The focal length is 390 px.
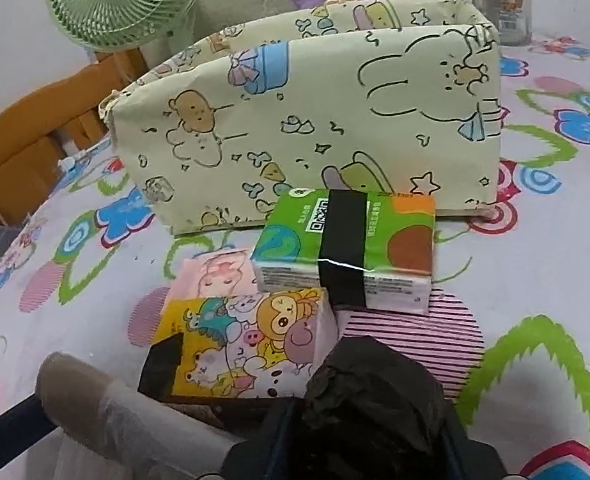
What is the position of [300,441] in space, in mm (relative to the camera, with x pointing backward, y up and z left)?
(-96, -53, 0)

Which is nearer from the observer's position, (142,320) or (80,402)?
(80,402)

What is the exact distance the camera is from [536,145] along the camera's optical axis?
227 millimetres

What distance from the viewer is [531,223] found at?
17.5cm

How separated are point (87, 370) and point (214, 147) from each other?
11.9cm

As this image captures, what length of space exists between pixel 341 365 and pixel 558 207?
159 mm

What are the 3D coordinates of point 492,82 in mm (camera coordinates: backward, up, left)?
(-136, 67, -75)

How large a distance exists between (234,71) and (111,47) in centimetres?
40.7

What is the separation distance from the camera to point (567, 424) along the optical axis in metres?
0.100

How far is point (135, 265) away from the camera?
0.815ft

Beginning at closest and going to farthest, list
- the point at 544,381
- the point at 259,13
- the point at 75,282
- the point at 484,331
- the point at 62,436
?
the point at 544,381, the point at 484,331, the point at 62,436, the point at 75,282, the point at 259,13

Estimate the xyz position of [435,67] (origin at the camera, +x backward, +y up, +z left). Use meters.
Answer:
(-0.138, 0.070, -0.052)

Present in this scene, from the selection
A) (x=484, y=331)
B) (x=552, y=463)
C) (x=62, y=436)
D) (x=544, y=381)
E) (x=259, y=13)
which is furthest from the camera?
(x=259, y=13)

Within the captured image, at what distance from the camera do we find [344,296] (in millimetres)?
155

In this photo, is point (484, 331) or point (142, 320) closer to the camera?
point (484, 331)

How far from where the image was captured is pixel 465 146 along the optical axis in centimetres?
15.8

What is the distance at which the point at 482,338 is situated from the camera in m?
0.137

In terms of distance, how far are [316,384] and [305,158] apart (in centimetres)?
11.2

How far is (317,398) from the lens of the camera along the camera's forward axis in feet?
0.326

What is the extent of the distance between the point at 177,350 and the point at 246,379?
1.42 inches

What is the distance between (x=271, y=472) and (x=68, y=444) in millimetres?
146

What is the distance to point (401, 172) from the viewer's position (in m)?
0.175

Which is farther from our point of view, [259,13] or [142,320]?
[259,13]
